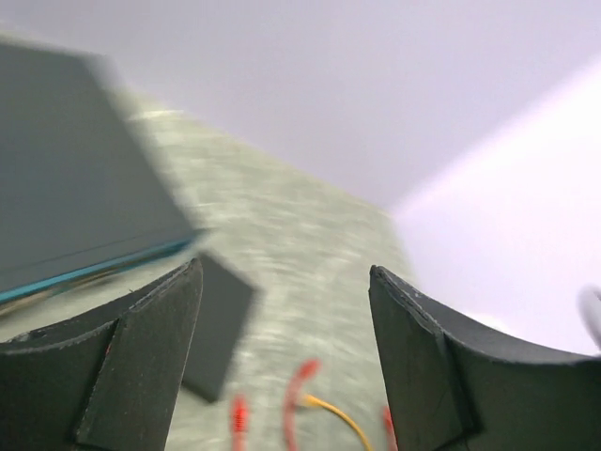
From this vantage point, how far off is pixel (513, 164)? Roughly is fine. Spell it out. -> Eighty-seven centimetres.
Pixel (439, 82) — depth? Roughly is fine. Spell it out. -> Seventy centimetres.
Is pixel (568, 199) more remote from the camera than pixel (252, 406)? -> Yep.
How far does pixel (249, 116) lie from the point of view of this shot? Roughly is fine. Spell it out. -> Sixty-seven centimetres.
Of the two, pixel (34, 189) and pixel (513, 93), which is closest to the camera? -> Pixel (34, 189).
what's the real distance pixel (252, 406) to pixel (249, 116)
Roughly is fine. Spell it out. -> Forty-eight centimetres.
